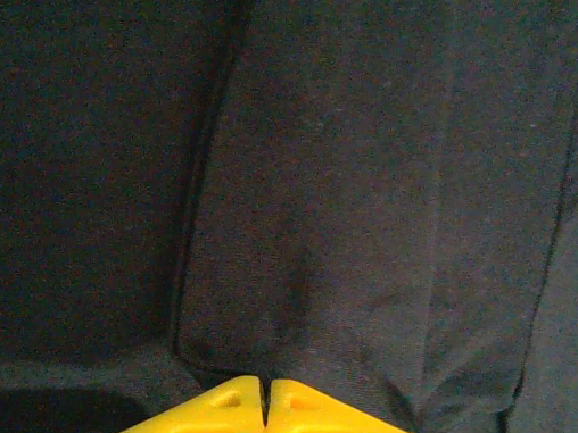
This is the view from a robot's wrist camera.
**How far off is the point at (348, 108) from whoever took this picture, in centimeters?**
I'd say 10.8 centimeters.

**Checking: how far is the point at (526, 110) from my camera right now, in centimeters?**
The depth is 14.7 centimeters.

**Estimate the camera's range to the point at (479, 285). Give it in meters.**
Estimated at 0.159 meters.

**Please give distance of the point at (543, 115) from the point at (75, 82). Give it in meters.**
Close to 0.141 meters.

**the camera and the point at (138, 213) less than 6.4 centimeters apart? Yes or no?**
no

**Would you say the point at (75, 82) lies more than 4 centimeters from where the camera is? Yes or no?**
yes

